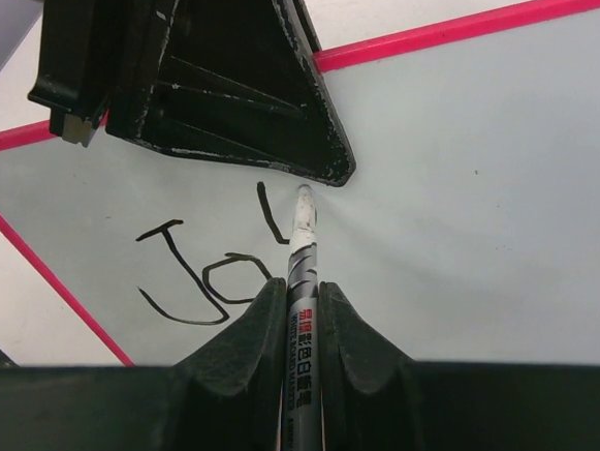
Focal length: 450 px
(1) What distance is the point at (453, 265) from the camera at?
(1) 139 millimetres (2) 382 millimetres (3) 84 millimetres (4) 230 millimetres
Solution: (4)
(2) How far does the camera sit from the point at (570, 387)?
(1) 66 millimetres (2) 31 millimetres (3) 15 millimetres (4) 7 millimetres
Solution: (2)
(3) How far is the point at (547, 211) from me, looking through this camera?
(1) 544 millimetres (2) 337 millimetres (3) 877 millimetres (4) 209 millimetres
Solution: (4)
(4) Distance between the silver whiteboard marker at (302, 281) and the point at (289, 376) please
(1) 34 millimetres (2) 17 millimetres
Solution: (1)
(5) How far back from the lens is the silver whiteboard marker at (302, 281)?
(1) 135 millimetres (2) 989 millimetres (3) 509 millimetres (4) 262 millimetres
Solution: (1)
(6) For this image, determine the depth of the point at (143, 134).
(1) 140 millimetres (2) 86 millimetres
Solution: (1)
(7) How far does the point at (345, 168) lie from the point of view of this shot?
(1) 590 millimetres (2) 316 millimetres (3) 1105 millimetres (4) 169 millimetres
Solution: (4)
